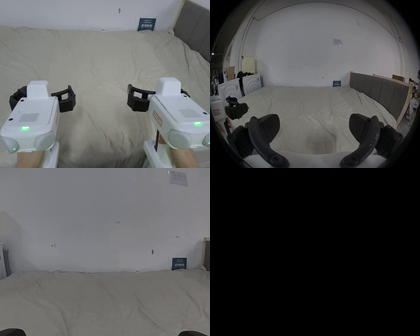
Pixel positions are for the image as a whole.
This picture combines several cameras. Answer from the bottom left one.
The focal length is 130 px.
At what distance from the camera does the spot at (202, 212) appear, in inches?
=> Close to 46 in.
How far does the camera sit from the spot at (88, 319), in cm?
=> I'd estimate 47 cm.
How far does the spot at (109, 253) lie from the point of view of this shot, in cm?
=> It's roughly 125 cm from the lens.
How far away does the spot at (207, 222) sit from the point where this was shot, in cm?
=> 117 cm, roughly.
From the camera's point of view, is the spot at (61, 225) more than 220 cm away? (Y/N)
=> N
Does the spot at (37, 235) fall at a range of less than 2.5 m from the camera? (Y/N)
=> Y
